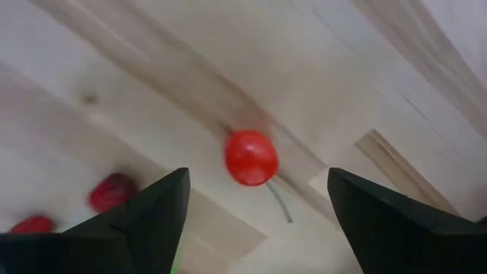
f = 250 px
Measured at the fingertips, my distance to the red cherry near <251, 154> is 13 mm.
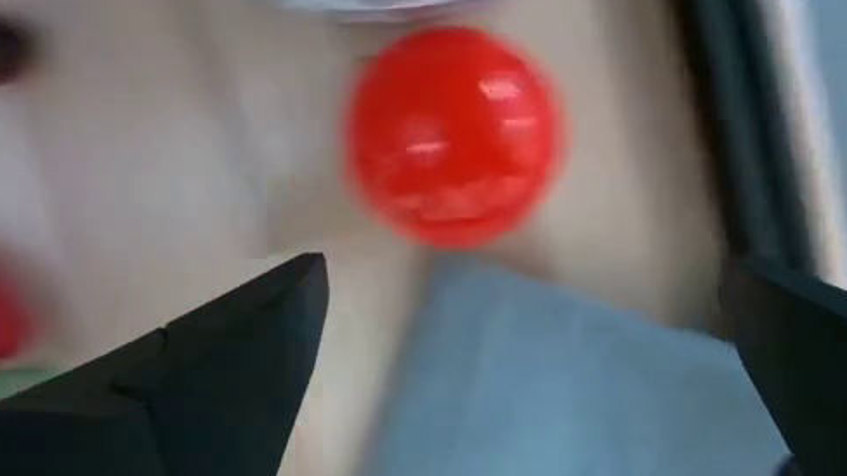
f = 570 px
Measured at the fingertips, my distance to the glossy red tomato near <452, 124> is 40 mm.
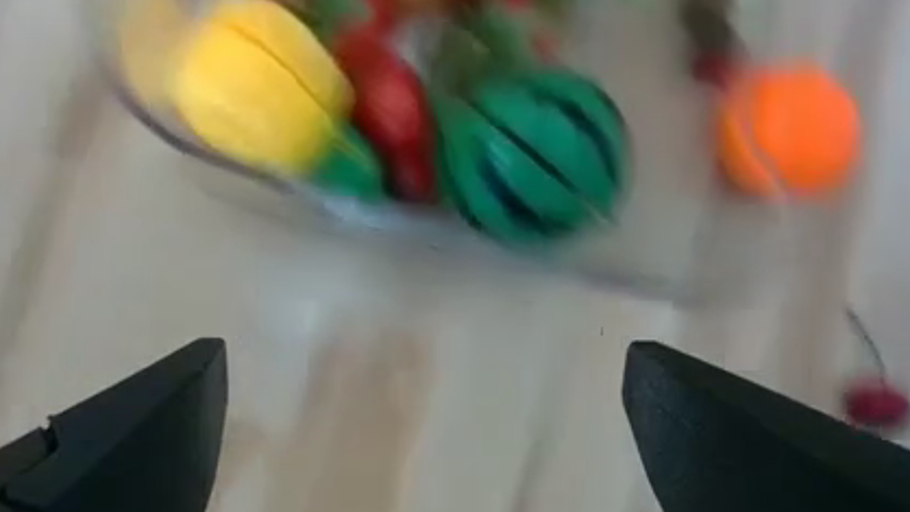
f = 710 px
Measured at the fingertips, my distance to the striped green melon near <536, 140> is 127 mm.
